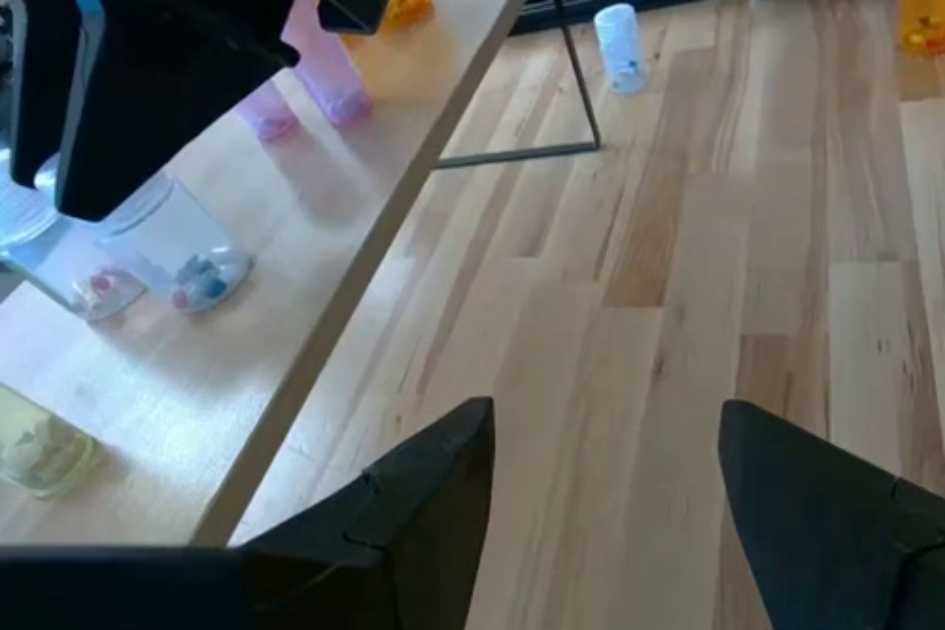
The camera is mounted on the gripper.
(1) If an object sitting exactly at the photo's centre swapped places with the pink bottle at x=326, y=72, which way would that object move, right or left? Answer in JSON.
Solution: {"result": "left"}
(2) If the pink bottle at x=326, y=72 is going to bump into the yellow bottle at x=927, y=12 by moving sideways, it has to move which way in the picture, left or right? Answer in JSON.
Solution: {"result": "right"}
